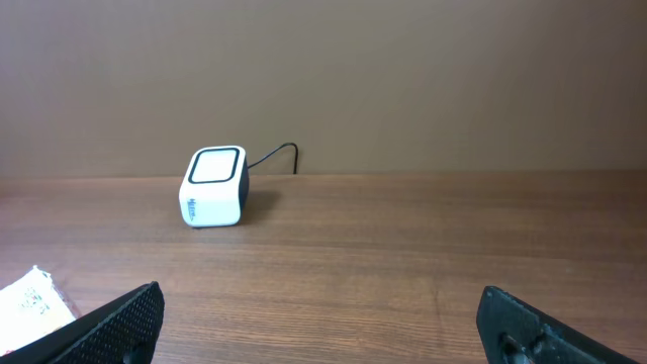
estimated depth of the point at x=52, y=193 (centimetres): 65
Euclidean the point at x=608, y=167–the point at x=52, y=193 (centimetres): 105
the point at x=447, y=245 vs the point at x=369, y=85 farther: point at x=369, y=85
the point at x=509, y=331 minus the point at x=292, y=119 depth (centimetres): -52
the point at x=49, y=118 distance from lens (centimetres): 66
